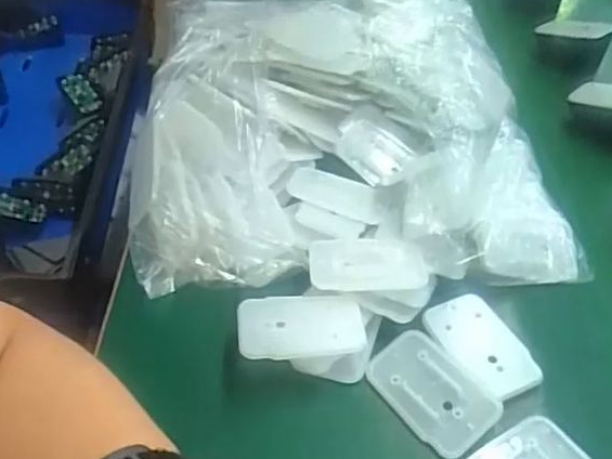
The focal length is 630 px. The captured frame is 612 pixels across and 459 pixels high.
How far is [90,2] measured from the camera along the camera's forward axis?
895 mm

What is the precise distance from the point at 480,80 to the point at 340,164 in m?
0.12

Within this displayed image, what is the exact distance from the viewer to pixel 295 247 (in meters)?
0.38

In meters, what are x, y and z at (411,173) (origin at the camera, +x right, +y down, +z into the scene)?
(0.071, -0.038, 0.423)

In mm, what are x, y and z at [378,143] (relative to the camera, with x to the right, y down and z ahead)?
(55, -64, 468)

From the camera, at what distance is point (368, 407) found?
1.086ft

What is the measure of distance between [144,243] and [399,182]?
17.2cm

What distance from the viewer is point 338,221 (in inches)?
15.85

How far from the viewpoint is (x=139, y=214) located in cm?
41.5

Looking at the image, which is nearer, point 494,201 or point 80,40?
point 494,201

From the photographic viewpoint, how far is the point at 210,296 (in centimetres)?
38.3

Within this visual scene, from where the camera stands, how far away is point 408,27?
48.4 centimetres

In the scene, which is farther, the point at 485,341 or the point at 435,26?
the point at 435,26

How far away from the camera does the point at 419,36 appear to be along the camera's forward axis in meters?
0.48

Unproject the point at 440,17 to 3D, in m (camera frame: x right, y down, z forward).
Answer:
(0.107, -0.168, 0.494)

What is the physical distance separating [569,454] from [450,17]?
1.111ft

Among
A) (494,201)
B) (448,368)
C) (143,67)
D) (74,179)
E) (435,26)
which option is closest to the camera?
(448,368)

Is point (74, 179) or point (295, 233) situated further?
point (74, 179)

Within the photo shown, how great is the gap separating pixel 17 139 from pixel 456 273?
2.007 ft

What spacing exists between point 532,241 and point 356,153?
143 mm

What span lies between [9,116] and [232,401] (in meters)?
0.61

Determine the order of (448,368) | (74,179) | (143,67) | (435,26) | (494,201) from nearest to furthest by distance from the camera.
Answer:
(448,368), (494,201), (435,26), (74,179), (143,67)

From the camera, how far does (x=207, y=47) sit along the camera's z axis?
496 mm
